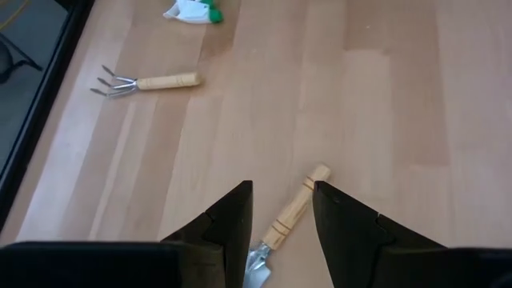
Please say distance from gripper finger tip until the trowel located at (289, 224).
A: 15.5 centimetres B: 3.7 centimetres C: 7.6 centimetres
A
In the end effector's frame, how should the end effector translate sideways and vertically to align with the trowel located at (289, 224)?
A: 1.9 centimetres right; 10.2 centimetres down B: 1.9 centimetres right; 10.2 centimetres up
A
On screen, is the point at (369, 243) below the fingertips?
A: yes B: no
A
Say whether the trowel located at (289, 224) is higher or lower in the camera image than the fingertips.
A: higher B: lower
B
